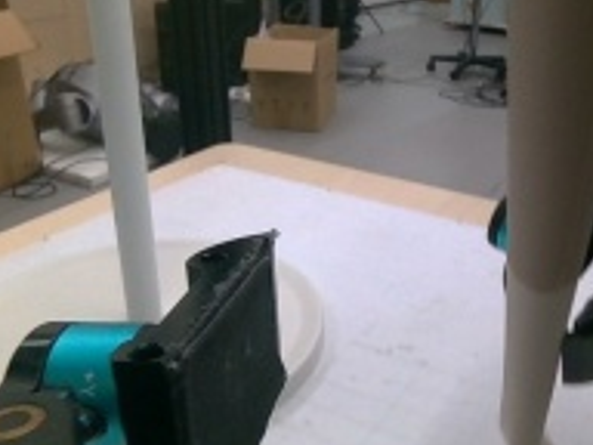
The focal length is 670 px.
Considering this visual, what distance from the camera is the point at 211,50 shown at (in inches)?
58.15

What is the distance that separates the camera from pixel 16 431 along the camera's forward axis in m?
0.068

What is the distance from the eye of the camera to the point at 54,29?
9.661ft

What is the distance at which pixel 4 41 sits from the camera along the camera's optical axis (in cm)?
210.5

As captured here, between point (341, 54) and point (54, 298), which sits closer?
point (54, 298)

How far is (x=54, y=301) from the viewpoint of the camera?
0.431m

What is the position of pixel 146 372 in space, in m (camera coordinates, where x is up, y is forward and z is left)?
(-0.015, 0.072, 0.015)

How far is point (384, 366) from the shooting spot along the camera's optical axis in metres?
0.379

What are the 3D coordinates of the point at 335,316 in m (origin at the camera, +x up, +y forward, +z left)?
(-0.060, 0.427, -0.026)

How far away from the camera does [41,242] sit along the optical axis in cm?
53.2

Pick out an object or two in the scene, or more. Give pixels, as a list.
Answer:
- spatula (566, 112)

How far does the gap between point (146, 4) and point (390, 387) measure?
10.462ft

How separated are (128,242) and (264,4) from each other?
344.1cm

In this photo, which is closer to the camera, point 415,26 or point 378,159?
point 378,159

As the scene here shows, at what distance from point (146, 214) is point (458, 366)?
0.632 ft

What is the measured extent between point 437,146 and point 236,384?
2.605 meters

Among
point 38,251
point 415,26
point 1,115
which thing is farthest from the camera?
point 415,26

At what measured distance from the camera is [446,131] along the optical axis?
2797 millimetres
